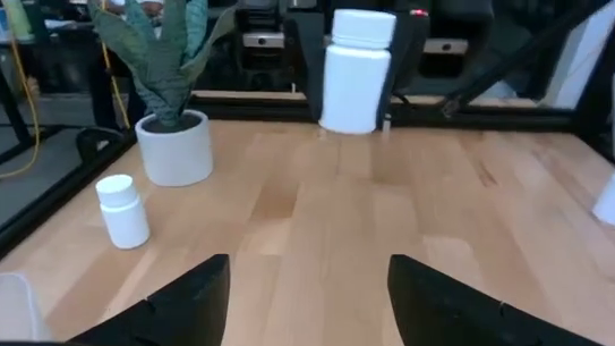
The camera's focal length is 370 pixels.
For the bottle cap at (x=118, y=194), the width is 0.032 meters.
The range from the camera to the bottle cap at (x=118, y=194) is 0.348 meters.
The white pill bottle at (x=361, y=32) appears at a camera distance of 0.208 meters.
